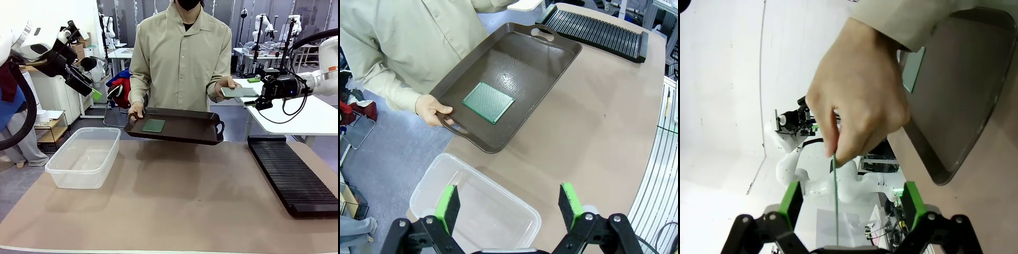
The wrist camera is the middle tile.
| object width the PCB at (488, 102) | 8 centimetres |
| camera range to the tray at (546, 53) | 49 centimetres |
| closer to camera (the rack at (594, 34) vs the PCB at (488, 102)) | the PCB |
